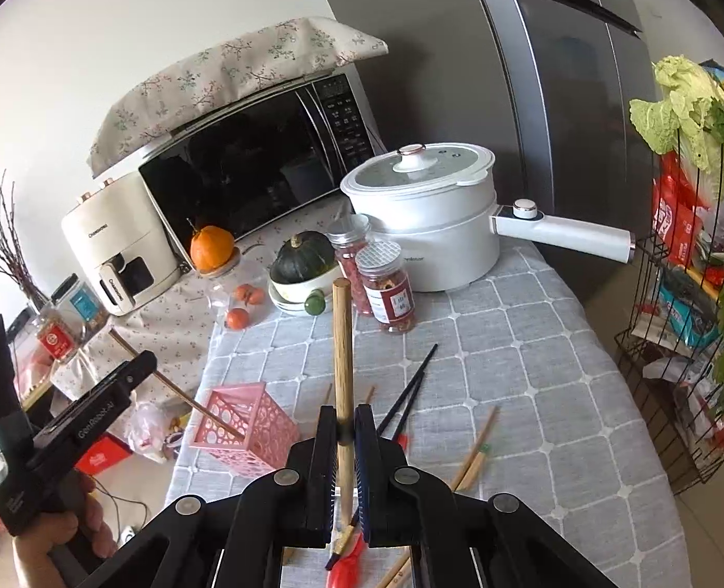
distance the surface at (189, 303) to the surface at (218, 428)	17.3 in
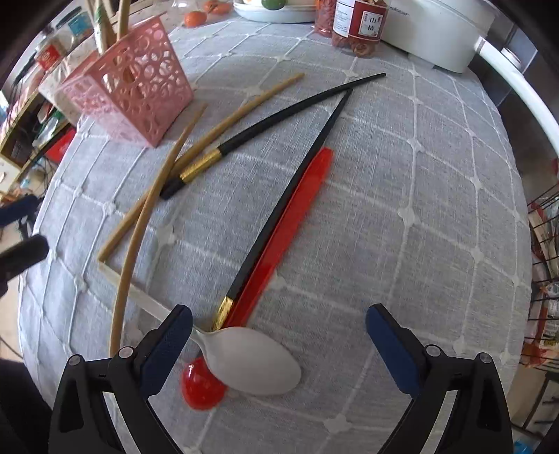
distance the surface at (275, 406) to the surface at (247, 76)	10.4 in
